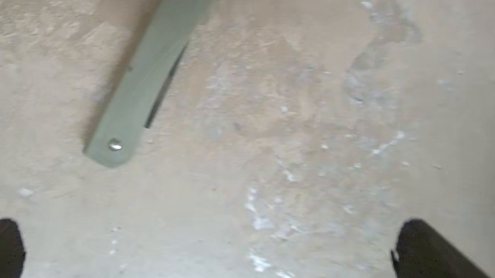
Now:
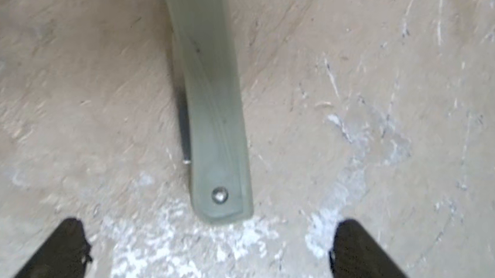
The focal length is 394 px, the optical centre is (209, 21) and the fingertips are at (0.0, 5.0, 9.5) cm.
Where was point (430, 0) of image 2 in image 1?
out of view
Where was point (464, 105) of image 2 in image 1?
[462, 11]
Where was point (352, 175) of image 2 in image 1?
[378, 48]
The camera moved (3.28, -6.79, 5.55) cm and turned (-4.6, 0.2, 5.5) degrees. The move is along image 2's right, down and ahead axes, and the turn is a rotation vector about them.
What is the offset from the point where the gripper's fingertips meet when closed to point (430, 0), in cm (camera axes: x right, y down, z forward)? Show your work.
Match in image 1: out of view, so can't triangulate
Depth ≈ 15.7 cm
Right of the camera = (x − centre x) × depth ÷ focal length = (430 − 209) × 15.7 ÷ 394 = 8.8 cm
Down from the camera = (y − centre y) × depth ÷ focal length = (0 − 21) × 15.7 ÷ 394 = -0.8 cm
From the fingertips = (right, down, depth) − fingertips = (8.8, -0.8, 15.7) − (0.0, 5.0, 9.5) = (8.8, -5.8, 6.2) cm
Between the fingers? no
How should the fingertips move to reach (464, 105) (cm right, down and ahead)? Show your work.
Match in image 1: (462, 11)
Lens distortion: small
Corrected for the turn = (462, 11) rotated by (4.6, -0.2, -5.5) degrees = (458, -45)
Parallax in y = -45 − 105 = -150 px
Pixels from centre = -45 − 21 = -66 px
Depth = (focal length × move down − pixels from centre × move ahead) ÷ parallax = (394 × (-6.79) − (-66) × 5.55) ÷ (-150) = (-2675.26 − (-366.3)) ÷ (-150) = -2308.96 ÷ (-150) = 15.4 cm
Right of the camera ≈ 10.0 cm
Down from the camera ≈ 3.1 cm
From the fingertips = (right, down, depth) − fingertips = (10.0, 3.1, 15.4) − (0.0, 5.0, 9.5) = (10.0, -1.9, 5.9) cm
Between the fingers? no
